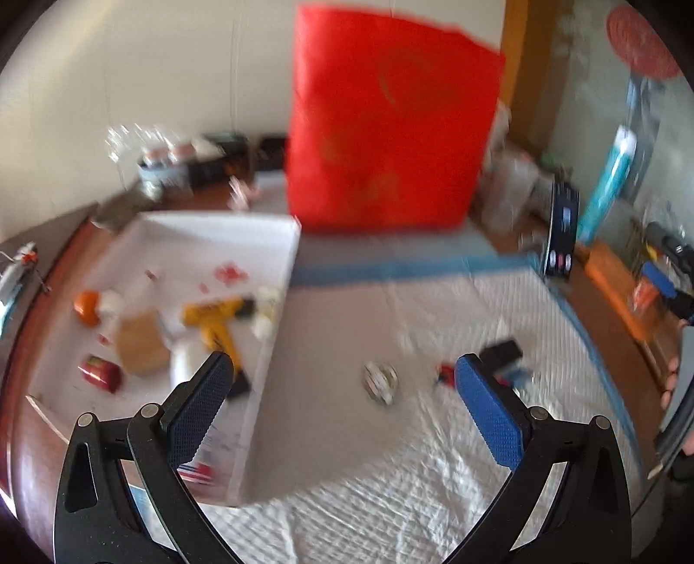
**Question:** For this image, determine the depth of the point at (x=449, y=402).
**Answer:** About 21.0 cm.

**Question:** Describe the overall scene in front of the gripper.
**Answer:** A cluttered tabletop holds a white tray of assorted small items, including a yellow and black toy-like tool, beside a white quilted pad with blue edging. A few small objects lie on the pad, and a large bright red bag or package stands behind it. The open gripper's two blue-padded fingers are visible in the foreground.

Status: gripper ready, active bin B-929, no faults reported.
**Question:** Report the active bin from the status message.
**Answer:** B-929

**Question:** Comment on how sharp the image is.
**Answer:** Blurry and soft overall

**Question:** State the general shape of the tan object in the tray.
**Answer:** Roughly a cube or block

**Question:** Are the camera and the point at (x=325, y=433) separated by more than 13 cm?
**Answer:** Yes.

